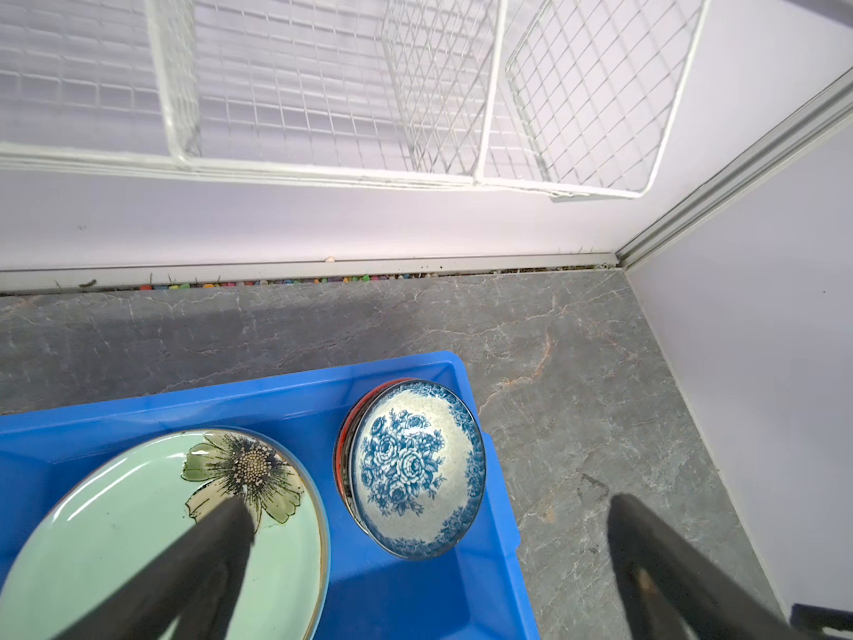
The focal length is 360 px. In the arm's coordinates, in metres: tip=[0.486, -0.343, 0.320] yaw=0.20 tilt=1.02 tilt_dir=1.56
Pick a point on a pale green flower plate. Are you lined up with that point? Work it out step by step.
Pale green flower plate: pixel (143, 498)
Going straight down, the gripper lands at: (322, 532)
Gap right in the picture ≈ -0.138 m
Gap up in the picture ≈ 0.022 m
Picture right, in the arm's axes = (cos(yaw), sin(yaw)) = (cos(0.20), sin(0.20)) = (0.980, 0.199)
Picture up, in the arm's axes = (-sin(yaw), cos(yaw)) = (-0.199, 0.980)
Move = gap right × picture right + gap up × picture up = -0.138 × (0.980, 0.199) + 0.022 × (-0.199, 0.980) = (-0.140, -0.006) m
New position = tip + move = (0.486, -0.343) + (-0.140, -0.006) = (0.346, -0.349) m
Length of the move = √((-0.140)² + (-0.006)²) = 0.140 m
Lined up (within 0.02 m)? 0.140 ≥ 0.02, so no
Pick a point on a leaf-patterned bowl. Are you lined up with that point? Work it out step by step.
Leaf-patterned bowl: pixel (410, 447)
Going straight down, the gripper lands at: (322, 532)
Gap right in the picture ≈ 0.065 m
Gap up in the picture ≈ 0.061 m
Picture right, in the arm's axes = (cos(yaw), sin(yaw)) = (cos(0.20), sin(0.20)) = (0.980, 0.199)
Picture up, in the arm's axes = (-sin(yaw), cos(yaw)) = (-0.199, 0.980)
Move = gap right × picture right + gap up × picture up = 0.065 × (0.980, 0.199) + 0.061 × (-0.199, 0.980) = (0.052, 0.073) m
New position = tip + move = (0.486, -0.343) + (0.052, 0.073) = (0.538, -0.270) m
Length of the move = √(0.052² + 0.073²) = 0.090 m
Lined up (within 0.02 m)? 0.090 ≥ 0.02, so no
